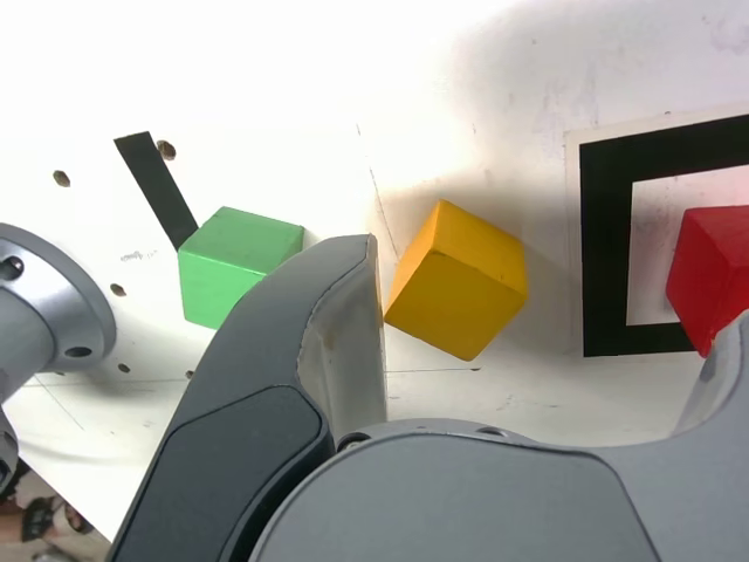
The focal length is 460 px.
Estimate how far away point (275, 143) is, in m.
0.19
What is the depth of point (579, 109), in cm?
15.9
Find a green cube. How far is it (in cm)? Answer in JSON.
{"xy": [231, 261], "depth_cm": 17.9}
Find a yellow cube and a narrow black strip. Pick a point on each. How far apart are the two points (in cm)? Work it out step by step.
Yellow cube: at (455, 295), depth ≈ 16.5 cm
Narrow black strip: at (155, 189), depth ≈ 21.3 cm
Offset across the image ≈ 14.0 cm
Depth offset = 21.3 - 16.5 = 4.8 cm
Distance = sqrt(offset across the image^2 + depth offset^2) = sqrt(14.0^2 + 4.8^2) = 14.8 cm
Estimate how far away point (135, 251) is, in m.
0.24
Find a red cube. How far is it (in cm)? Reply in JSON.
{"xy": [716, 290], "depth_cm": 15.1}
